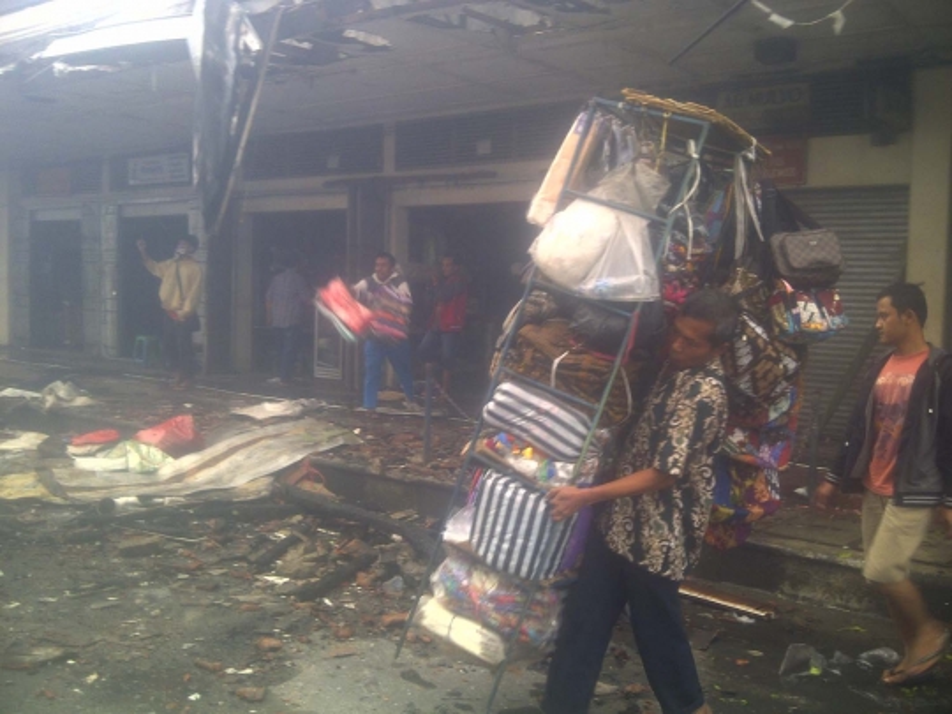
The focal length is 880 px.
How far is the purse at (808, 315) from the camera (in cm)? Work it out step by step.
Edges: (769, 311), (843, 311)
True size ≈ 30.9 cm
Size in pixels = 843 - 769 = 74 px
Distance = focal length × true size / size in pixels = 880 × 30.9 / 74 = 367.5 cm
